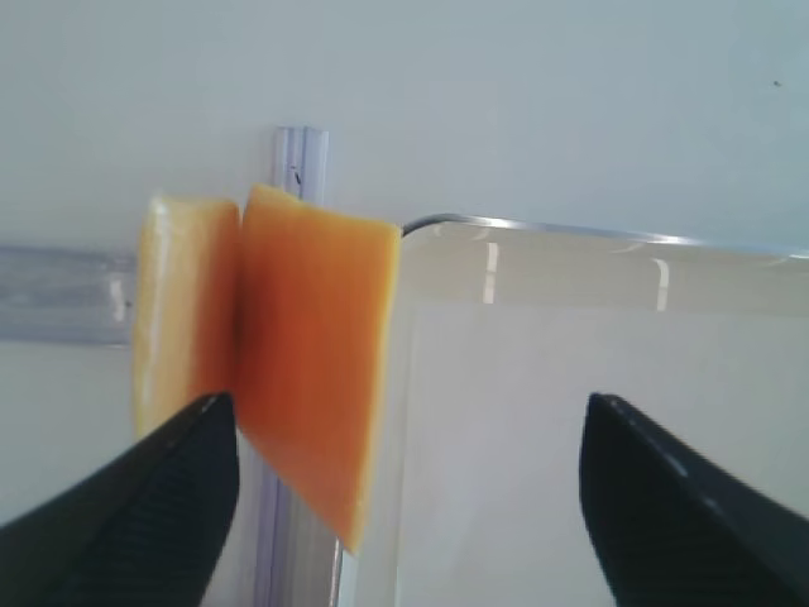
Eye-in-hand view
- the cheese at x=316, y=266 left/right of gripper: left
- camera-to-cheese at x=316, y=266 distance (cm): 17
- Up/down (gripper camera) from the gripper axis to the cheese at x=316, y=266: up
